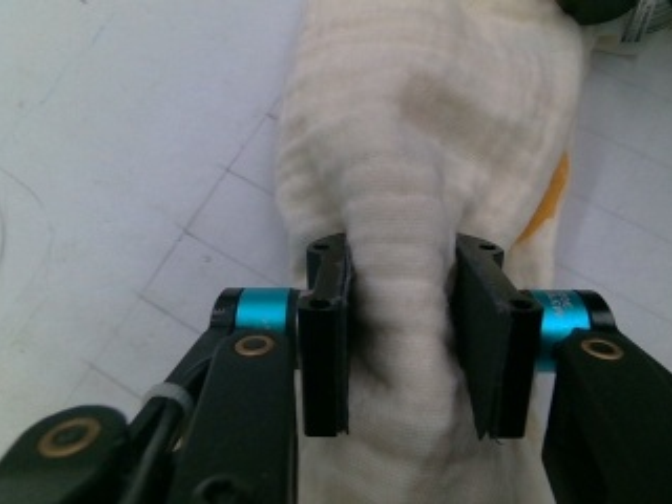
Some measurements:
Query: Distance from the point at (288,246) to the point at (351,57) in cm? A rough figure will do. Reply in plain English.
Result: 4 centimetres or so.
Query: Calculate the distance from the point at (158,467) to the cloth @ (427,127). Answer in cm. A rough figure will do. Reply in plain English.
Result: Somewhere around 8 centimetres.
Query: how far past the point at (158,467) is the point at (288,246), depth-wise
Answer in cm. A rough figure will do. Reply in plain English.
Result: About 5 centimetres.
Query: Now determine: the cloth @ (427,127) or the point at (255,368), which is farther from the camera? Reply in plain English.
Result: The cloth @ (427,127), by depth.
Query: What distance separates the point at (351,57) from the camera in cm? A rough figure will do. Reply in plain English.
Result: The camera is 10 centimetres from the point at (351,57).
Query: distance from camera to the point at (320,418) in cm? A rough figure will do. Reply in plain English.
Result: Somewhere near 7 centimetres.
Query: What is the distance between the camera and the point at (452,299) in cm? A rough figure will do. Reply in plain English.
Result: The point at (452,299) sits about 9 centimetres away.
